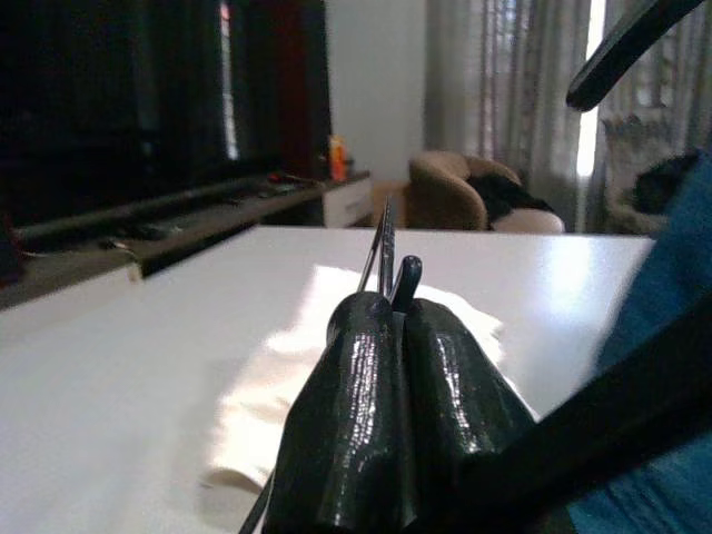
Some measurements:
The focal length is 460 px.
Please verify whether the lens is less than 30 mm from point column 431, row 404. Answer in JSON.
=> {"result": false}
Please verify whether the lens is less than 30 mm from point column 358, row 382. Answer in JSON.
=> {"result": false}
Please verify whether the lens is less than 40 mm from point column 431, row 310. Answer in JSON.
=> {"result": false}
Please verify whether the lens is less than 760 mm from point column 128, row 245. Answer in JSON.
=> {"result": false}
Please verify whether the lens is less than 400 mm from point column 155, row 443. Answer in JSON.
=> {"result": true}
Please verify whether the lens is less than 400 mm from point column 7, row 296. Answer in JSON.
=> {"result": false}
